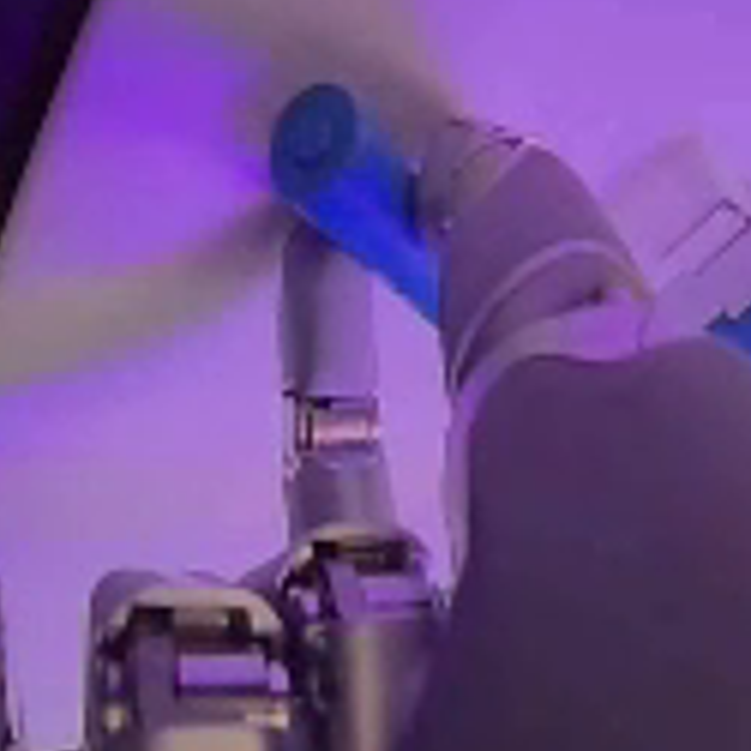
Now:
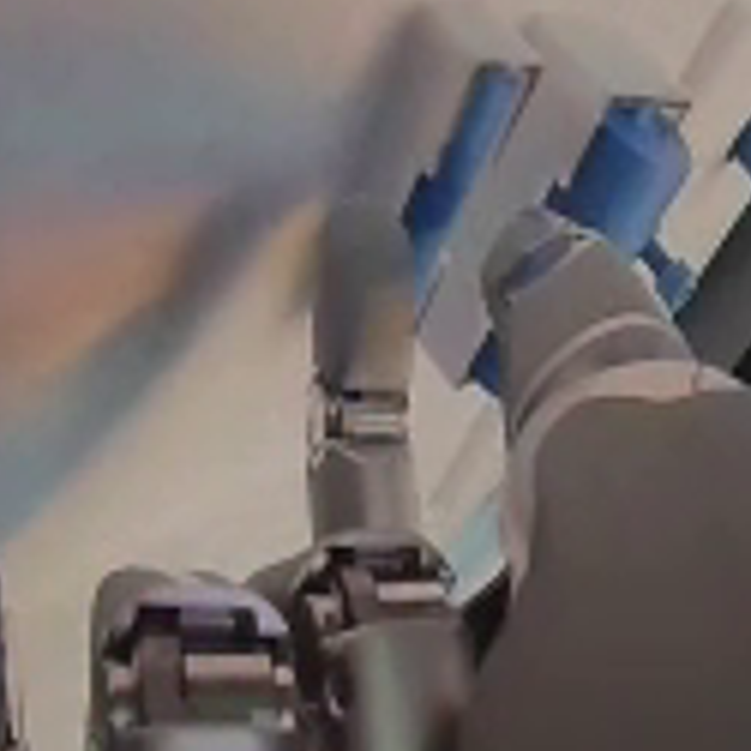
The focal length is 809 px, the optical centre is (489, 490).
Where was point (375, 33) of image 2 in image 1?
[653, 140]
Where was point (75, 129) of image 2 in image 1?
[460, 102]
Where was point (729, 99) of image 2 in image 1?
out of view
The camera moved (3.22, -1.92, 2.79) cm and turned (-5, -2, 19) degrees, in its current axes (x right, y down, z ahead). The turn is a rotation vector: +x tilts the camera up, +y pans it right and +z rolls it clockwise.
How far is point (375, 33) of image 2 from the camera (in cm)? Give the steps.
Same point in image 1: (653, 140)
Lens distortion: too large to triangulate
Estimated depth ≈ 11.4 cm
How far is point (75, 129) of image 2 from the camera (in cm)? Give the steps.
Same point in image 1: (460, 102)
Lens distortion: too large to triangulate
Estimated depth ≈ 8.6 cm
